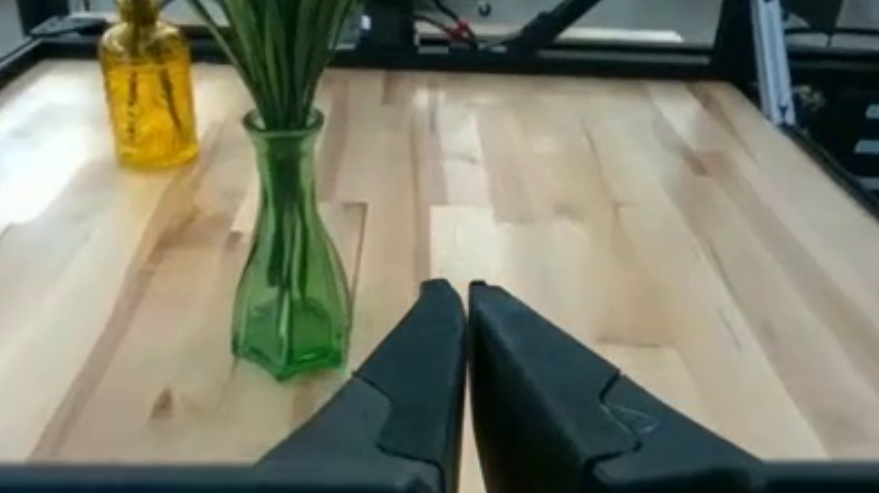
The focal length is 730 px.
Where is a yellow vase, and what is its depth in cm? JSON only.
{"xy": [143, 50], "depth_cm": 52.0}
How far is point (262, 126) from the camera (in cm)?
31.3
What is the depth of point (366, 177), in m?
0.545
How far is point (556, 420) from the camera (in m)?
0.065
